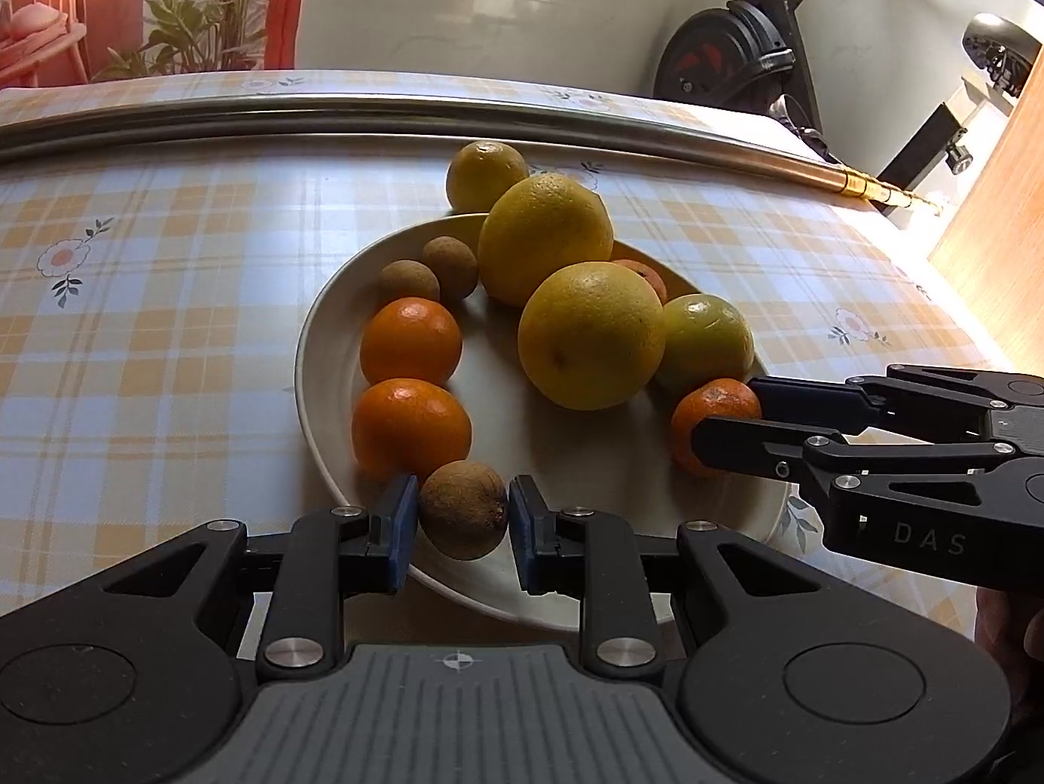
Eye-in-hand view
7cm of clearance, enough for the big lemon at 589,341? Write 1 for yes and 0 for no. 1
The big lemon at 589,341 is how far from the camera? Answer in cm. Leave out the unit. 18.9
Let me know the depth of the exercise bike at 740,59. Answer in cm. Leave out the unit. 106.0
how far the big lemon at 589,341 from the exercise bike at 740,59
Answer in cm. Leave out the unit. 125.8
